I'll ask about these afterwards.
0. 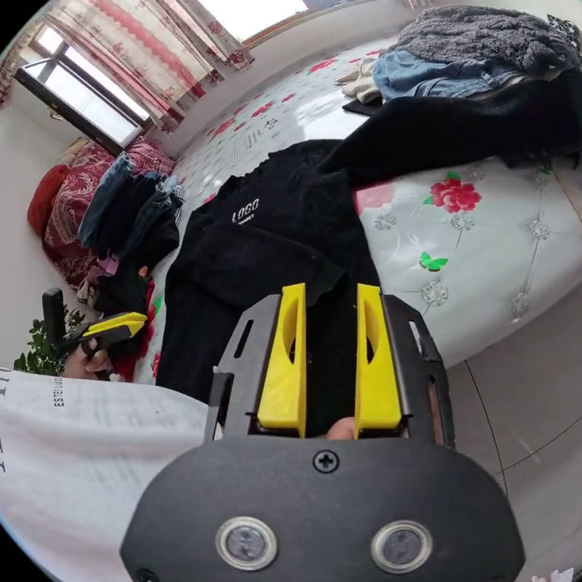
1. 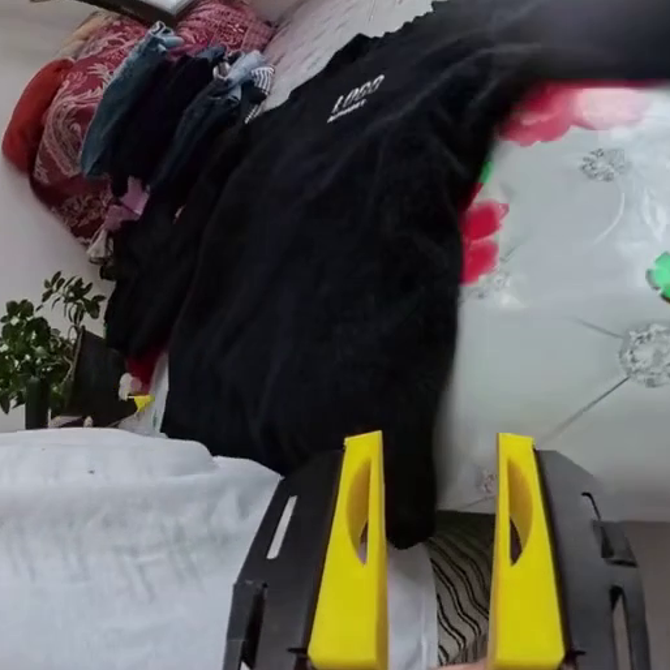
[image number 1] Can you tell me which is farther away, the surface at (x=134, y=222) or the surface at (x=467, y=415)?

The surface at (x=134, y=222) is more distant.

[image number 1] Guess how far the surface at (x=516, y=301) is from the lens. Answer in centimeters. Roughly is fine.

25 cm, roughly.

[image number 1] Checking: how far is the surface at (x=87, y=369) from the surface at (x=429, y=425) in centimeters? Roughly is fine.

That's roughly 117 cm.

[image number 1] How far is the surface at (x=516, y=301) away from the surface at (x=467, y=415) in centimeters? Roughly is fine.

It's about 9 cm.

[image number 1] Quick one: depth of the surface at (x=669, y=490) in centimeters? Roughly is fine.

About 14 cm.

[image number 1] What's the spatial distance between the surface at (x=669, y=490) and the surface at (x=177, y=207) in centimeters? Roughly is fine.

They're about 117 cm apart.

